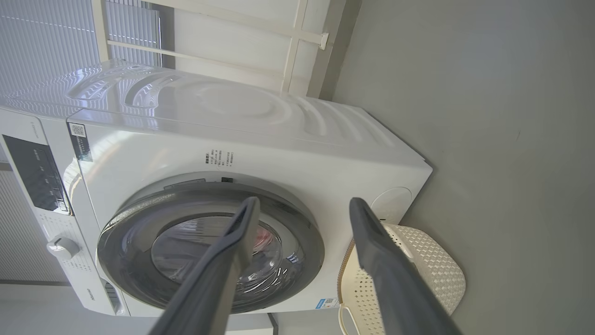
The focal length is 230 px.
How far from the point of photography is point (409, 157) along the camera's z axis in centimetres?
49.5

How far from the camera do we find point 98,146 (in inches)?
13.25

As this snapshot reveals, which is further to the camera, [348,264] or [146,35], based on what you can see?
[146,35]

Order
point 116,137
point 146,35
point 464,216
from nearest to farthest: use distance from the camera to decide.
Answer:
1. point 116,137
2. point 464,216
3. point 146,35

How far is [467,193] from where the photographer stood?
0.419m

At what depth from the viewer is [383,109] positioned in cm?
69.6

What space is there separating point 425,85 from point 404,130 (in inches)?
4.68

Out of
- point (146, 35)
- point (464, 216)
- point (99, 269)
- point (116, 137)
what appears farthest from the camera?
point (146, 35)

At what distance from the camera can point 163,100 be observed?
0.425m

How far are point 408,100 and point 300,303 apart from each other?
2.171 feet

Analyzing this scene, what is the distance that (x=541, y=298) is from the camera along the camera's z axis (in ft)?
0.954

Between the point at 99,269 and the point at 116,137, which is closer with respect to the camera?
the point at 116,137

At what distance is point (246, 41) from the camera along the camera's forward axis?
3.141 ft

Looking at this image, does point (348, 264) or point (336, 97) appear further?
point (336, 97)

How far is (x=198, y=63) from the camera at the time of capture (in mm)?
974

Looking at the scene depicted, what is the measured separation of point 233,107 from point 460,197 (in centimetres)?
48.8

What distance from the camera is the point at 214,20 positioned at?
2.959 feet

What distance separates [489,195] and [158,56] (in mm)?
1178

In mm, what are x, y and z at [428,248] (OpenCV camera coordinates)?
(248, 153, 420)

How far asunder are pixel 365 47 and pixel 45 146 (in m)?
0.917

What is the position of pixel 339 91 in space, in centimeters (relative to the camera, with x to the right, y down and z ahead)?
(19.3, -33.7, 102.5)

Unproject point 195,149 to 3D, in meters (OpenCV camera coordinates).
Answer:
(-0.160, -0.027, 0.360)

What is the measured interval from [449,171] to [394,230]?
0.169 m
